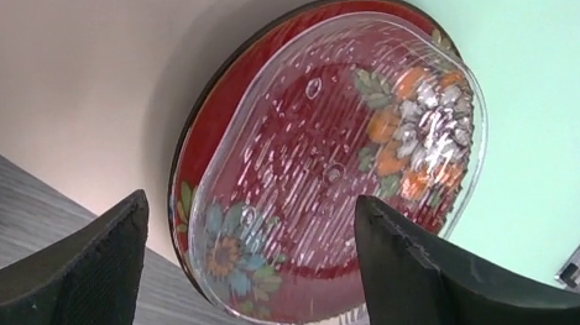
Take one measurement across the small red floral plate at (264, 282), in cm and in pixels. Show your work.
Real span ~ 15.5 cm
Opposite edges: (205, 296), (436, 23)
Span in pixels = sqrt((436 - 205)**2 + (296 - 23)**2) = 358 px
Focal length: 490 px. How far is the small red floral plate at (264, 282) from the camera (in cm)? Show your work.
Distance from the camera = focal length * real span / span in pixels = 490 * 15.5 / 358 = 21.2 cm
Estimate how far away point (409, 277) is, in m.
0.096
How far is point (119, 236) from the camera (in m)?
0.113
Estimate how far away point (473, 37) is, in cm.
24.8
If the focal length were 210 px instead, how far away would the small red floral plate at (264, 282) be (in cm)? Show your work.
Distance from the camera = focal length * real span / span in pixels = 210 * 15.5 / 358 = 9.1 cm
